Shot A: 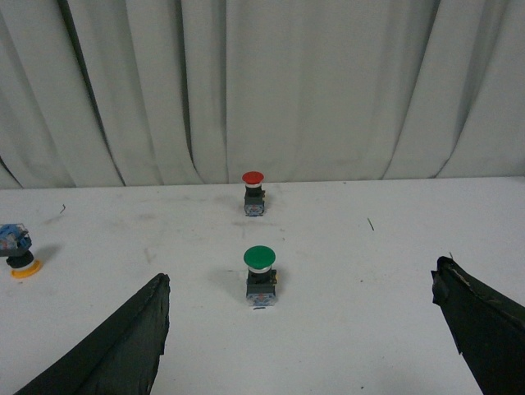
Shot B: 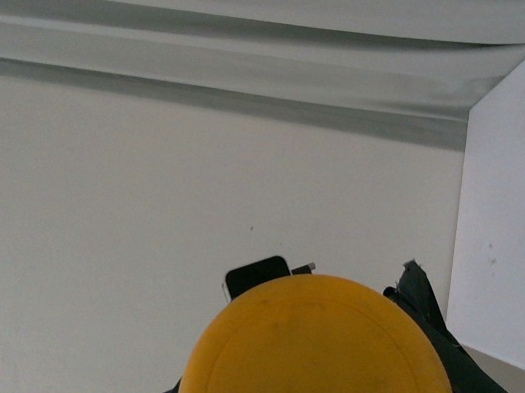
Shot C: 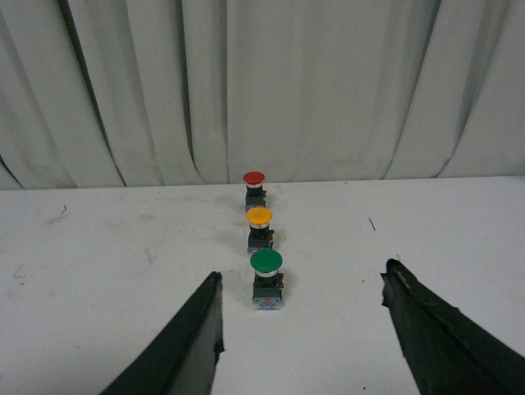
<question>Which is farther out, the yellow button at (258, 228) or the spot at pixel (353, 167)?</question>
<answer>the spot at pixel (353, 167)</answer>
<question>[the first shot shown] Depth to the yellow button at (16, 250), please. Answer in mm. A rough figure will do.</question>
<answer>448 mm</answer>
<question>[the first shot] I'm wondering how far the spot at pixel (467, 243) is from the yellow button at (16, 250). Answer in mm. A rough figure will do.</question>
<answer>677 mm</answer>
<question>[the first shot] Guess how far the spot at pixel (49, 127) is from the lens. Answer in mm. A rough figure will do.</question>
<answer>616 mm</answer>
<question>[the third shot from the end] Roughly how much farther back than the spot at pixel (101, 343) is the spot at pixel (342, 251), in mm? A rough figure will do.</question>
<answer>445 mm</answer>
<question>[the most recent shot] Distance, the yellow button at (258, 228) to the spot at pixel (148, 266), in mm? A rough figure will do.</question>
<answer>180 mm</answer>
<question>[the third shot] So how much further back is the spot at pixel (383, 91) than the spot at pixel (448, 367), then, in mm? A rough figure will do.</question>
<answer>517 mm</answer>
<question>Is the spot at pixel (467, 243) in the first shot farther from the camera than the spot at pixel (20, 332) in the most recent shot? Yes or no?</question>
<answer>yes</answer>
